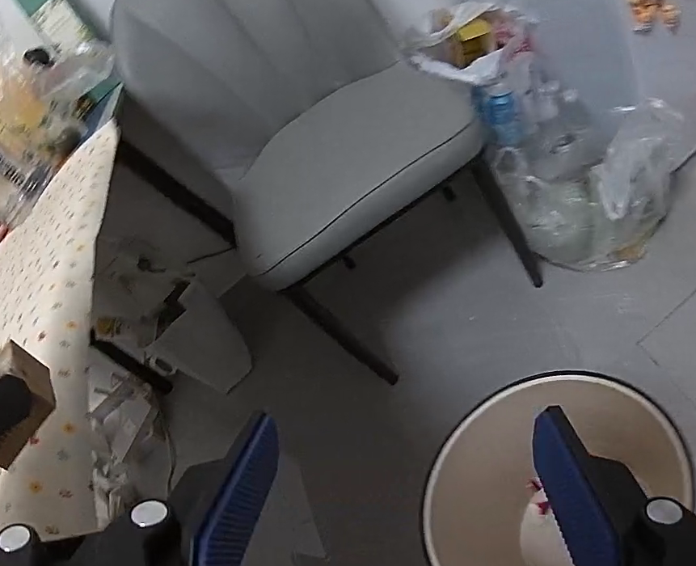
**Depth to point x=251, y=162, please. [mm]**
Looks like 985 mm.

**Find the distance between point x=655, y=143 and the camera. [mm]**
Roughly 682 mm from the viewpoint.

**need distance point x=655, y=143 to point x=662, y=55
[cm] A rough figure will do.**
I'd say 19 cm.

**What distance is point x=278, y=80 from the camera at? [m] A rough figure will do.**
Estimated at 0.95 m.

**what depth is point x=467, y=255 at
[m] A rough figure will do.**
About 1.11 m.

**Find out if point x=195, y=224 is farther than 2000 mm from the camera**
no

